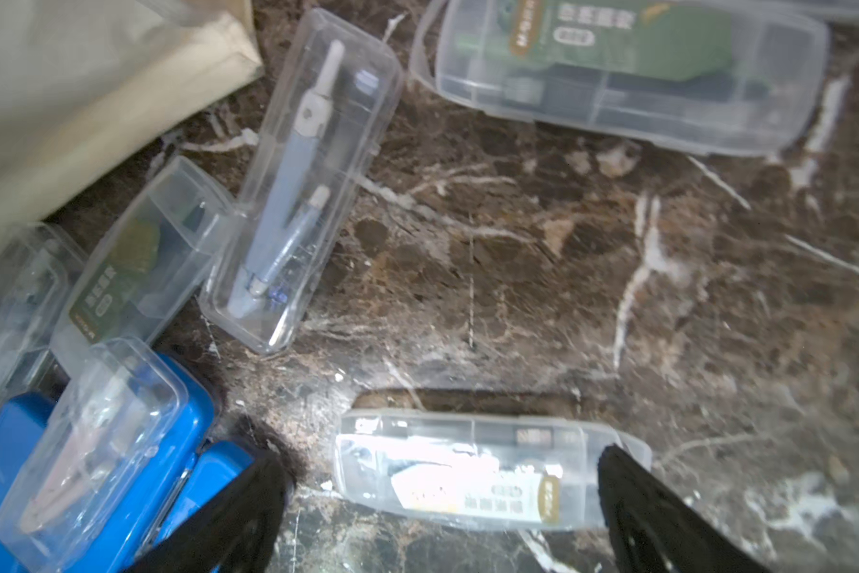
> Say how the jaws should travel, in their own frame, to arrive at the grey-blue compass located at <300, 181>.
Left: 2in, up: 2in, forward: 3in
> How far is the green-labelled case located at <628, 64> from my fingertips?
5in
